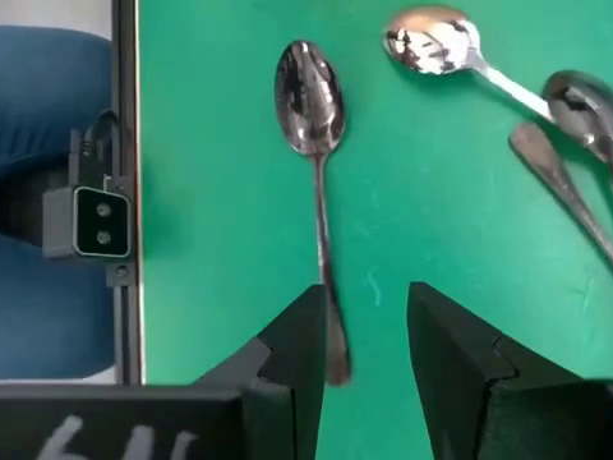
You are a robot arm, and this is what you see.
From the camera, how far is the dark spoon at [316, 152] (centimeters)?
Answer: 25.7 centimetres
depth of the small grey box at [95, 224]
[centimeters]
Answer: 26.7 centimetres
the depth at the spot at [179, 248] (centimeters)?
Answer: 29.0 centimetres
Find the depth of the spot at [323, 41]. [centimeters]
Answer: 27.1 centimetres
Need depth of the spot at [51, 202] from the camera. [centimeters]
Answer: 26.1 centimetres
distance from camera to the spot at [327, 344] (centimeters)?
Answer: 25.0 centimetres
